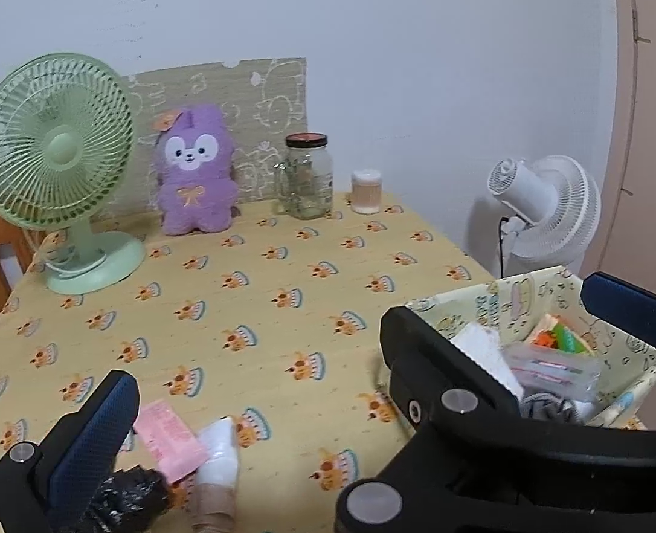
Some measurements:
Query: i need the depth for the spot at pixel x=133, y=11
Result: about 19 inches
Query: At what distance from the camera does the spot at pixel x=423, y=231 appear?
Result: about 24 inches
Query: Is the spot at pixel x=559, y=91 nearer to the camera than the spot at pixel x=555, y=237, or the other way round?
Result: the spot at pixel x=555, y=237
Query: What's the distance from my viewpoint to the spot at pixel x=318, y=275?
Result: about 19 inches
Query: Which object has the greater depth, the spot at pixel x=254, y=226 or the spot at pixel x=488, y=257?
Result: the spot at pixel x=488, y=257
